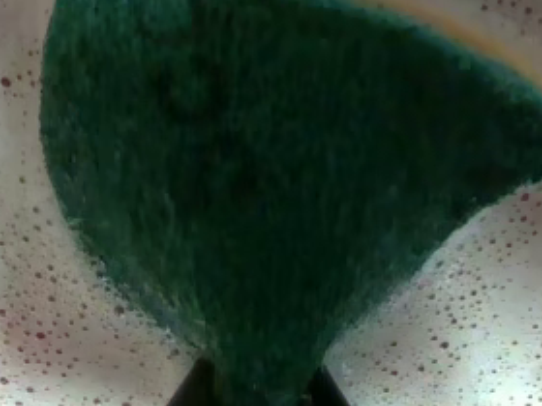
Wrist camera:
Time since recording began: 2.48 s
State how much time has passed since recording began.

2.48 s

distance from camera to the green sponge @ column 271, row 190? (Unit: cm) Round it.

8cm.

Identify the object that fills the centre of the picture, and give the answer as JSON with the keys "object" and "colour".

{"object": "sponge or scouring pad", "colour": "dark green"}

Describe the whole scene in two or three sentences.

A dark green object with a rough, fibrous look fills most of the view and narrows toward the dark gripper tips at the bottom edge. Behind it is a whitish surface dotted with many small reddish-brown specks. A tan or orange-brown band curves across the top right corner.

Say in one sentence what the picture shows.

A close-up view shows a dark green, fuzzy-looking object like a sponge or scouring pad at the gripper, over a pale surface covered in small reddish-brown specks.

